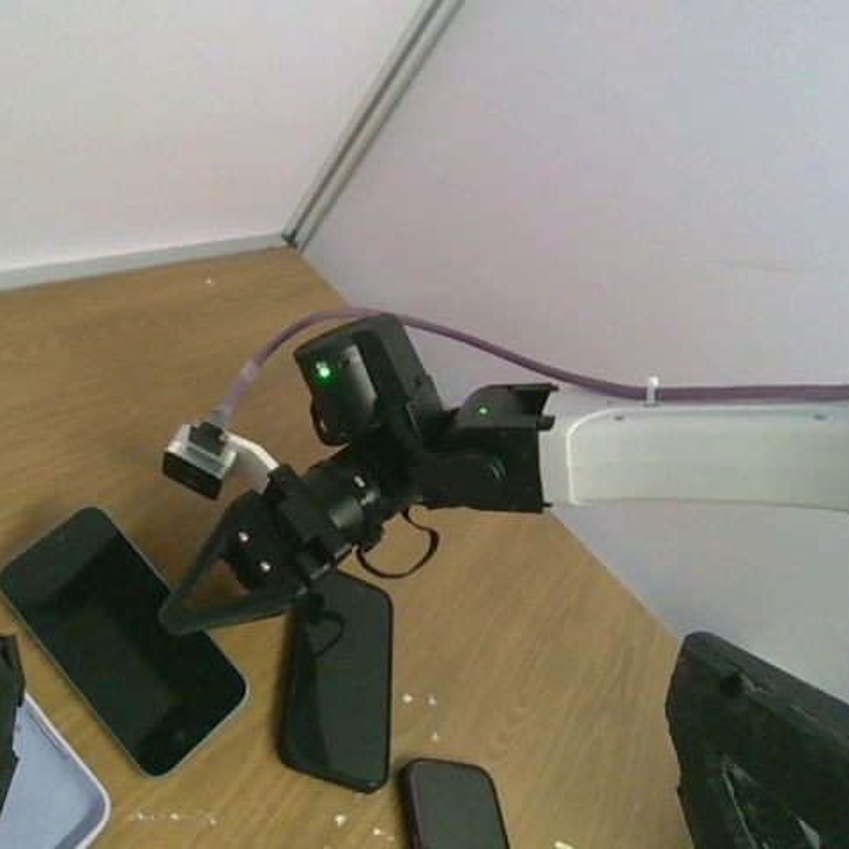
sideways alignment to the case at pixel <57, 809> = 13 centimeters left
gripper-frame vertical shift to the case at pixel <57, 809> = 23 centimeters down
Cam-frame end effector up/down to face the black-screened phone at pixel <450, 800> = down
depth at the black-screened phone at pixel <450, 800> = 44 centimeters
